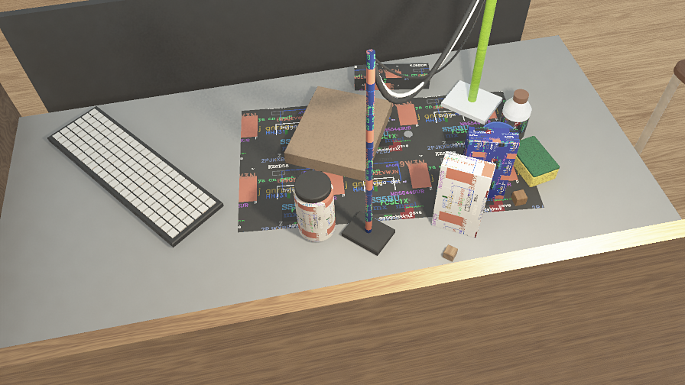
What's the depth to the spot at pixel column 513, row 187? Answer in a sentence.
The spot at pixel column 513, row 187 sits 1.2m from the camera.
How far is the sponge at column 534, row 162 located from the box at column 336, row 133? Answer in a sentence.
The vector from the sponge at column 534, row 162 to the box at column 336, row 133 has a length of 0.4m.
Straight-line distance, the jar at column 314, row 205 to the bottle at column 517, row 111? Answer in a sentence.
From the jar at column 314, row 205 to the bottle at column 517, row 111 it is 0.5m.
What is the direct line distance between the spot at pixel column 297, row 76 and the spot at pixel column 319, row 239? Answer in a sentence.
The vector from the spot at pixel column 297, row 76 to the spot at pixel column 319, row 239 has a length of 0.5m.
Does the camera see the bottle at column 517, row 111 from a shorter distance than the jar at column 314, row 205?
No.
